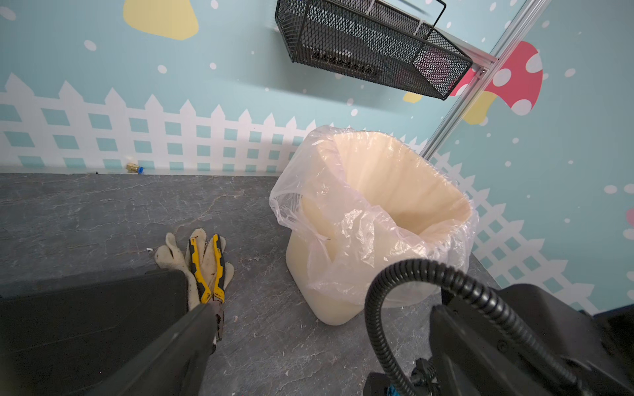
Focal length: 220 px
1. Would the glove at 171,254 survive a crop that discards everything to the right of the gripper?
yes
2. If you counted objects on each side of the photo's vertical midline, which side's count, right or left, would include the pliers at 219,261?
left
